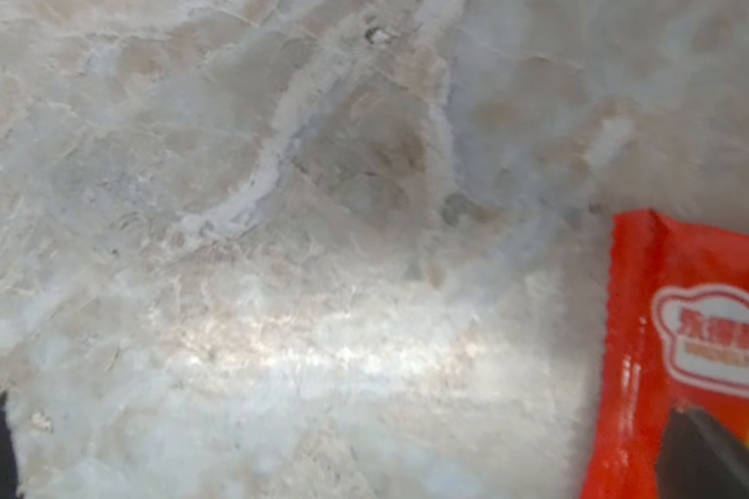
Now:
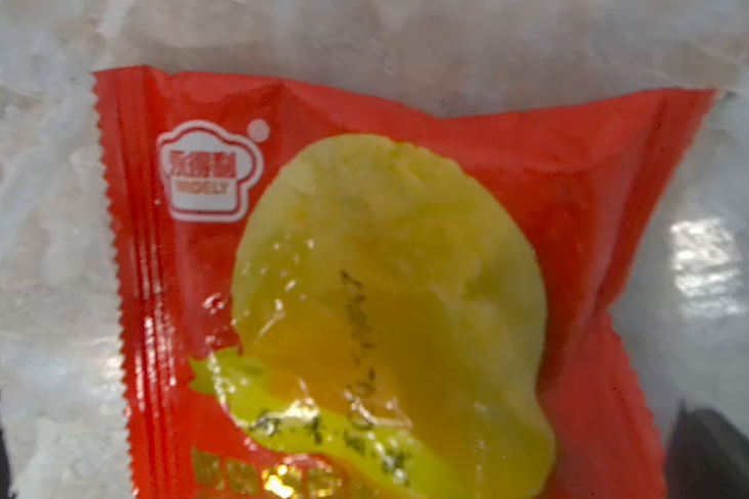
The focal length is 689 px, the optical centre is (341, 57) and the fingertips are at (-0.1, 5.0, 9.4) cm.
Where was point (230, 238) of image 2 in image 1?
[743, 414]
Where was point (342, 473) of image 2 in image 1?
out of view
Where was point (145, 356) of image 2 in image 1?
out of view
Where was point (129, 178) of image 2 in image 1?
[624, 324]
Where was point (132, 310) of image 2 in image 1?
[590, 455]
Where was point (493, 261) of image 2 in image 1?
out of view
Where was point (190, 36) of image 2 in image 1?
[693, 182]
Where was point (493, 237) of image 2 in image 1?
out of view
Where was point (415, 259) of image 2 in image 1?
out of view
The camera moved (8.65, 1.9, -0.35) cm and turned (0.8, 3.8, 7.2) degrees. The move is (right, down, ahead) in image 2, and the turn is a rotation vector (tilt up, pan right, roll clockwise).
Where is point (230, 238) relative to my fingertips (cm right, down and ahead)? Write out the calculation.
Same point in image 1: (743, 414)
Lens distortion: small
Corrected for the turn = (743, 414) rotated by (-0.8, -3.8, -7.2) degrees = (727, 364)
Shift in x = 727 − 230 = 497 px
Pixels from centre = 727 − 341 = 386 px
Depth = (focal length × move right − pixels from centre × move ahead) ÷ shift = (689 × 8.65 − 386 × (-0.35)) ÷ 497 = (5959.85 − (-135.1)) ÷ 497 = 6094.95 ÷ 497 = 12.3 cm
Right of the camera ≈ -2.0 cm
Down from the camera ≈ 3.0 cm
Offset = (right, down, depth) − fingertips = (-2.0, 3.0, 12.3) − (-0.1, 5.0, 9.4) = (-1.9, -2.0, 2.9) cm
Between the fingers? no
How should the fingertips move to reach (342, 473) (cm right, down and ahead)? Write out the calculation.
Same point in image 1: out of view, so can't triangulate
Depth ≈ 11.6 cm
Right of the camera ≈ 0.0 cm
Down from the camera ≈ 6.6 cm
Offset = (right, down, depth) − fingertips = (0.0, 6.6, 11.6) − (-0.1, 5.0, 9.4) = (0.1, 1.6, 2.2) cm
Between the fingers? no
